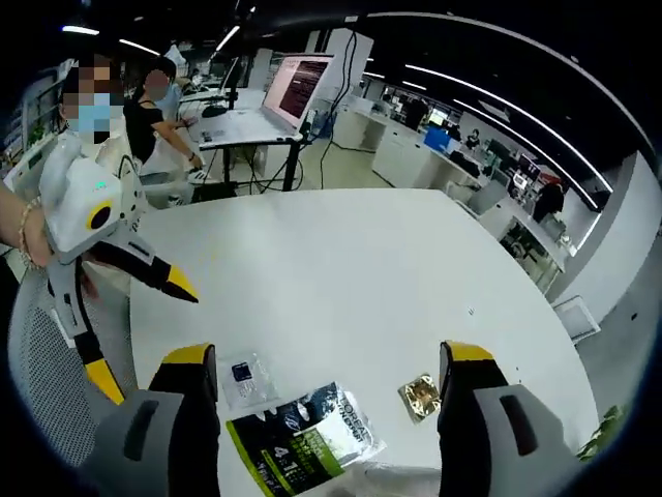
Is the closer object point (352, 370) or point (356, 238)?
point (352, 370)

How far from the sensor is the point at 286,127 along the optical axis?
0.524m

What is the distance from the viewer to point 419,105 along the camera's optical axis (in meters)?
3.686

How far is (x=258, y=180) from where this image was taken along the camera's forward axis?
1.963 m

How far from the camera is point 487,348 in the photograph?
1.106 feet

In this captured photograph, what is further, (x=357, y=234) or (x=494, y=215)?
(x=494, y=215)

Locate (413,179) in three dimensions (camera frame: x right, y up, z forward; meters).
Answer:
(1.043, 0.857, 2.438)

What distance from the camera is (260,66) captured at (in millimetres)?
3657

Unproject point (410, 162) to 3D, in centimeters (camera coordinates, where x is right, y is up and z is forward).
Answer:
(100.8, 107.4, 239.8)

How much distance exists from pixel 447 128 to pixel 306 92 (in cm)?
601.2

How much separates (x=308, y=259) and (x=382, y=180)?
2699 millimetres

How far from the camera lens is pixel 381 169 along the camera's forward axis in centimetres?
282.1

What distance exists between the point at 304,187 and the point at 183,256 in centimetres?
188.3

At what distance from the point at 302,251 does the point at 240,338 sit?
20.2 centimetres

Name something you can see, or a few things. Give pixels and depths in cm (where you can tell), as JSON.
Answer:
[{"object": "blue-green sachet", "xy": [305, 445]}, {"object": "monitor", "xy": [297, 88], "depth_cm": 48.5}, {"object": "chair", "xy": [41, 392]}]

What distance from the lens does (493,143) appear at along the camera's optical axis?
12.502ft

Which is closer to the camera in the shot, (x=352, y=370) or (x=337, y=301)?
(x=352, y=370)

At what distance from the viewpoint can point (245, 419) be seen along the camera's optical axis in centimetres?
18.2
